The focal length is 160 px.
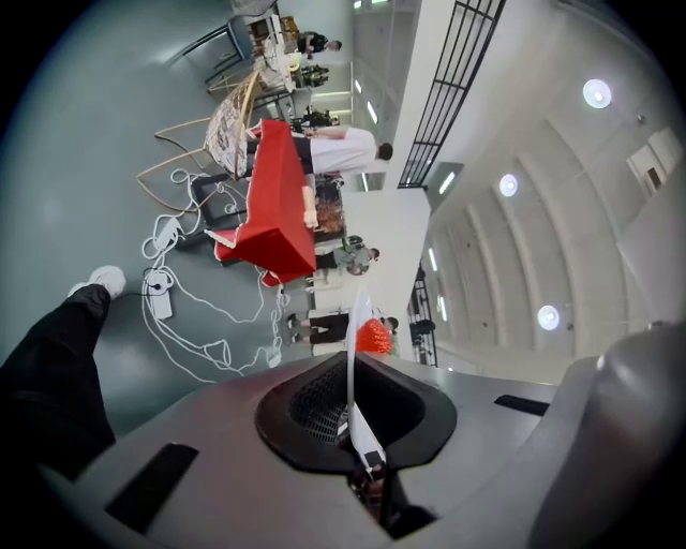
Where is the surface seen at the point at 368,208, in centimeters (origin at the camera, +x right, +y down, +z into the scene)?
(55.4, -169.4, 408.5)

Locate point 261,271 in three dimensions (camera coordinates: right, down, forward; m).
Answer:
(-0.934, -0.008, 1.632)

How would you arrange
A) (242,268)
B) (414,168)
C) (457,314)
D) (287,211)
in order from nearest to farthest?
(287,211) < (242,268) < (414,168) < (457,314)

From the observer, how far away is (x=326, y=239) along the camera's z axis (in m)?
3.437

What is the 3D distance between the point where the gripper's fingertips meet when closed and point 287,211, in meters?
0.664

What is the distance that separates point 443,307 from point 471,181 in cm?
445.5

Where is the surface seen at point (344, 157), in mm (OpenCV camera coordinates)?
(-26, -1144, 1402)

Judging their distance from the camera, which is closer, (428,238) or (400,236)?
(400,236)

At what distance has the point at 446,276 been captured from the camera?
18.347ft

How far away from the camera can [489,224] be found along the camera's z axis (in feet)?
13.345

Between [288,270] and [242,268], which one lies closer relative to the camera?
[288,270]

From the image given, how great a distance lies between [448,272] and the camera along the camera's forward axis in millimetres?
5603

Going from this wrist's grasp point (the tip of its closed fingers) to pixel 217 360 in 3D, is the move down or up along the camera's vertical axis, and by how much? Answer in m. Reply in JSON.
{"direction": "down", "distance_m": 0.539}

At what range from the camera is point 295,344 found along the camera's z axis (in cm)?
226.9

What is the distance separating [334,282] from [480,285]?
492.1cm

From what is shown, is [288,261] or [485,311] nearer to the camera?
[288,261]

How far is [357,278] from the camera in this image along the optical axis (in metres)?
3.668

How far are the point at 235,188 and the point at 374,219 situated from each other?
3339mm

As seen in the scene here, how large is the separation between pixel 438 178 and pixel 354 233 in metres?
3.433

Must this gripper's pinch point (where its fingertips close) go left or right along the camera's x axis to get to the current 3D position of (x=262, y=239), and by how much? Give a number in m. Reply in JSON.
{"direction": "left", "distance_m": 0.316}

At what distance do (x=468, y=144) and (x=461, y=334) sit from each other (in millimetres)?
6246

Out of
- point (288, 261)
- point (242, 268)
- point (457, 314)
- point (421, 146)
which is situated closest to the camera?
point (288, 261)

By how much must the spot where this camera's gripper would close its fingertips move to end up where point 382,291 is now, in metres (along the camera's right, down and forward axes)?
(0.797, 0.375, 3.548)

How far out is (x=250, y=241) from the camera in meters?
0.515

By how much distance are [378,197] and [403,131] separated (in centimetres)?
184.0

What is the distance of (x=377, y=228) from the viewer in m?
3.941

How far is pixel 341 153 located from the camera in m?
1.367
